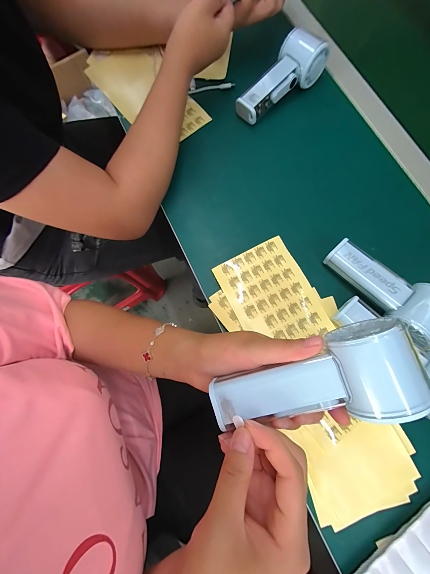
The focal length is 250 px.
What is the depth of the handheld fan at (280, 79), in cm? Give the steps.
Edges: (318, 37), (249, 125)
Actual span ≈ 17.3 cm
Span in pixels = √((318 − 249)² + (125 − 37)²) = 112 px
Distance = focal length × actual span / span in pixels = 250 × 17.3 / 112 = 38.6 cm
